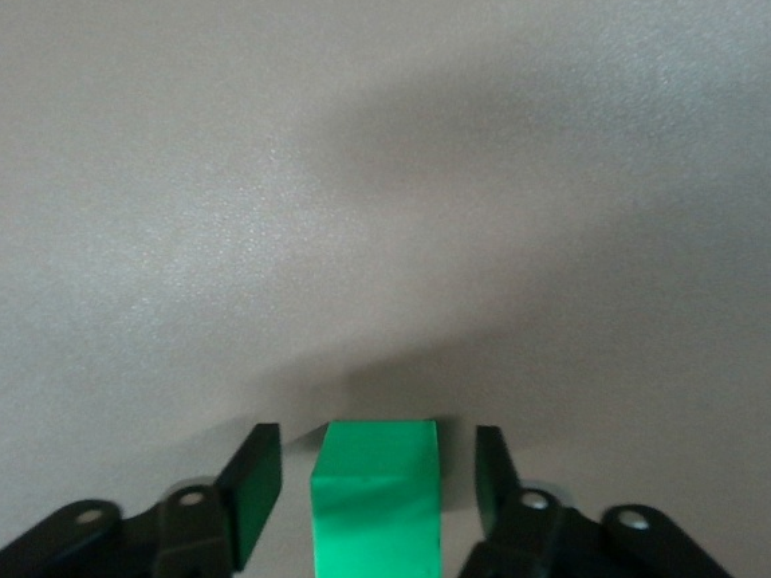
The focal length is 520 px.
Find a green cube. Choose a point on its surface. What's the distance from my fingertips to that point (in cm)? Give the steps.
Where the fingertips would meet: pixel (377, 471), depth ≈ 16.4 cm
Green cube: pixel (373, 504), depth ≈ 13.8 cm
Ahead = object depth - fingertip depth = 13.8 - 16.4 = -2.6 cm
Right of the fingertips ≈ 0.1 cm
Down from the fingertips ≈ -0.1 cm
Total distance = √(ahead² + right² + down²) = √((-2.6)² + 0.1² + (-0.1)²) = 2.6 cm
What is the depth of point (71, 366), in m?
0.167
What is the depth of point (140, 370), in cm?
16.7
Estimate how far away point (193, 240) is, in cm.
16.1
